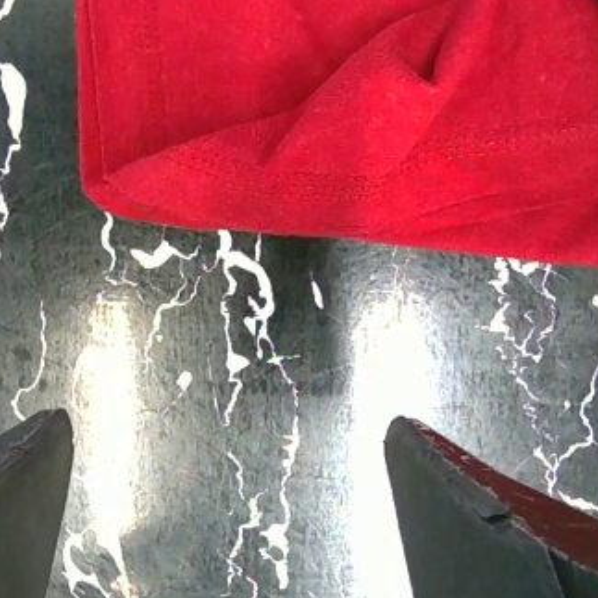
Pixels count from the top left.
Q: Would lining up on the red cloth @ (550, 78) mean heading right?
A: yes
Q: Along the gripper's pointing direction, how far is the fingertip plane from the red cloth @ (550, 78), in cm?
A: 12.6 cm
